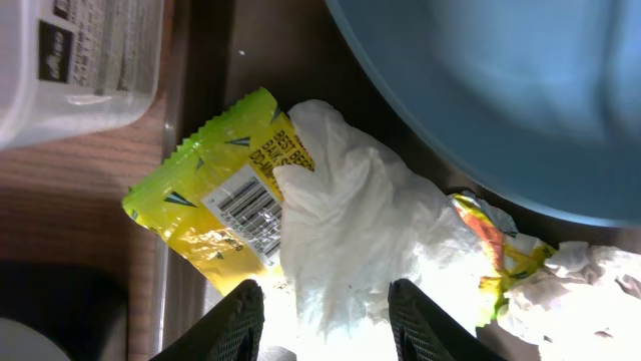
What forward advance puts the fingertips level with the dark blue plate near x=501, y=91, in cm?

That'd be 5.5 cm.

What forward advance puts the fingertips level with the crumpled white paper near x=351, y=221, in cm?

That'd be 0.8 cm.

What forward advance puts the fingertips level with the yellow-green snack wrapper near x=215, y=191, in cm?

That'd be 1.4 cm.

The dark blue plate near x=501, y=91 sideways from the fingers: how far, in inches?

2.7 in right or so.

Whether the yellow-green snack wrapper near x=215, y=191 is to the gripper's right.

No

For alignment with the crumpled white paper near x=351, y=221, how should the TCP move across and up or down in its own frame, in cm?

Shift 0.9 cm right and 2.1 cm up.

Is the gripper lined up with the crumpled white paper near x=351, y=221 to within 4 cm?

Yes

